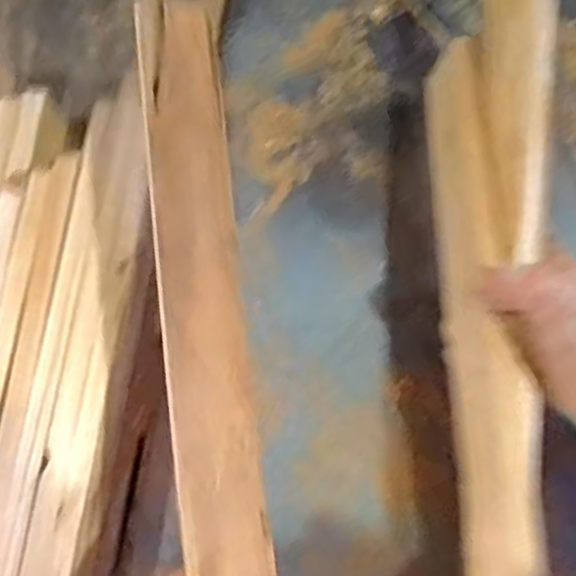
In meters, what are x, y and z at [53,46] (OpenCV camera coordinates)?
(-0.212, -0.216, 0.673)

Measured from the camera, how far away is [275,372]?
56.1cm

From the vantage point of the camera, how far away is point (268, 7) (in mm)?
671

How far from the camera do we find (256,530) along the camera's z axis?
1.263ft

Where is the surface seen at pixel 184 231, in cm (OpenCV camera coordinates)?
(-6.3, -3.4, 44.0)

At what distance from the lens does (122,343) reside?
0.541 meters

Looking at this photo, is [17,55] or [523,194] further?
[17,55]

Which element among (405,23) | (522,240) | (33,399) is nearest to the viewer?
(522,240)

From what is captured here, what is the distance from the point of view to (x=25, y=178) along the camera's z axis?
0.577 metres

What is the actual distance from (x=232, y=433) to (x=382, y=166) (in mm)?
311

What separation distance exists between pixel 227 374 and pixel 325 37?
1.203 feet

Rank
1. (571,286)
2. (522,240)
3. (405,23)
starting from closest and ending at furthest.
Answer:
(571,286), (522,240), (405,23)

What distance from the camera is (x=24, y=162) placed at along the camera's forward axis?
0.580m

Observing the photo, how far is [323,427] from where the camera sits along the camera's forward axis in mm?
550

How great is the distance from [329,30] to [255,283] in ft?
0.802

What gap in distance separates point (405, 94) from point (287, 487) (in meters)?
0.342

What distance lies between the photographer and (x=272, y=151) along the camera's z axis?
615 mm

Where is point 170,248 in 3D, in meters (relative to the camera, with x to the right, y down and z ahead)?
(-0.071, -0.023, 0.436)

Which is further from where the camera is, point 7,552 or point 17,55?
point 17,55

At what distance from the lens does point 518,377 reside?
0.452 meters

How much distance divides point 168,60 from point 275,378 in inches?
9.54

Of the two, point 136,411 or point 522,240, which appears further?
point 136,411

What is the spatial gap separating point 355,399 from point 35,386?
24.3 cm
